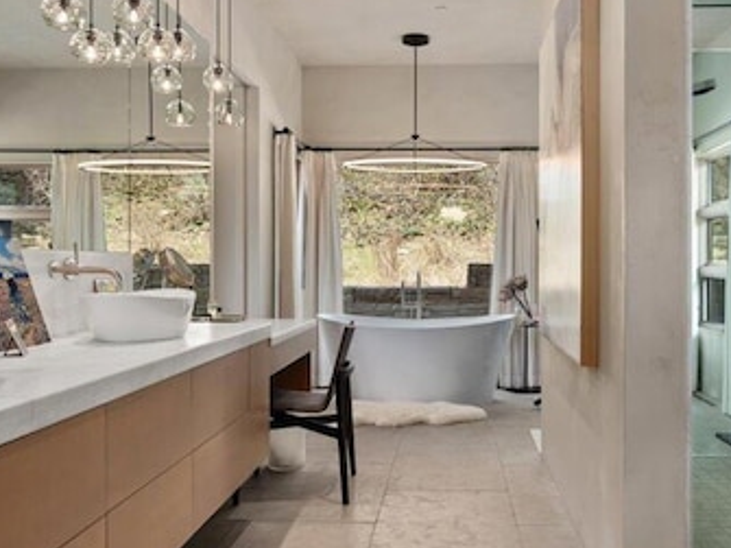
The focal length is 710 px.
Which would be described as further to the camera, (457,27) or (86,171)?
(457,27)

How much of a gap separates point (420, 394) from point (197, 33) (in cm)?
310

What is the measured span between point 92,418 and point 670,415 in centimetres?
161

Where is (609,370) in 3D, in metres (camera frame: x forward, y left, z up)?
(2.30, -0.82, -0.32)

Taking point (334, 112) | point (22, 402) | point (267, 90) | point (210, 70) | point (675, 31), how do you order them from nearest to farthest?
1. point (22, 402)
2. point (675, 31)
3. point (210, 70)
4. point (267, 90)
5. point (334, 112)

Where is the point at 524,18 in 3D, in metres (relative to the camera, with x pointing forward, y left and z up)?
(5.41, -1.25, 1.98)

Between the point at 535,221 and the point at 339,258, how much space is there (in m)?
1.87

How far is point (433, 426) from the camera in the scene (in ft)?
16.1

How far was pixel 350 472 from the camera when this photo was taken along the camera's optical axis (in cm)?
374

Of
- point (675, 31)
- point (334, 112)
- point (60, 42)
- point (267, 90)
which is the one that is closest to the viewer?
point (675, 31)

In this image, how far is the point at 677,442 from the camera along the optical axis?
2.07m

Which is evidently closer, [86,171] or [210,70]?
[86,171]

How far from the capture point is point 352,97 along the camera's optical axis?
22.2 ft

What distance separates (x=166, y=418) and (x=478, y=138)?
511cm

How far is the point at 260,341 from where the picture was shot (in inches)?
122

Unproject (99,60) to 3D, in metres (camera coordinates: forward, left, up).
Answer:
(2.67, 0.95, 0.77)

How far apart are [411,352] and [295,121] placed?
96.4 inches

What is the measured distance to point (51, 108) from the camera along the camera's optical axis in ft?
8.62

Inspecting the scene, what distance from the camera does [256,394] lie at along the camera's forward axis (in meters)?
3.07

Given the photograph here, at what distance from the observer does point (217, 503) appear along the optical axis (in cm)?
255

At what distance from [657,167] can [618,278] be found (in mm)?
365

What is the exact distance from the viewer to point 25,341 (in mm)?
2259
